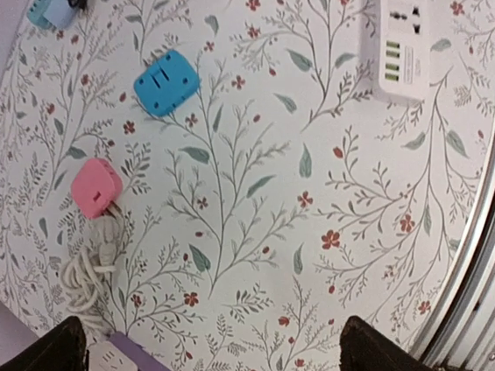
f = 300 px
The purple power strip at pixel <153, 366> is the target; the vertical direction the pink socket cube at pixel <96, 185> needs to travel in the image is down.
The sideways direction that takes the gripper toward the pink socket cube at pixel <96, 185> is left.
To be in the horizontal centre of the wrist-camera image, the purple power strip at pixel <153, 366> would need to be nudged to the right.
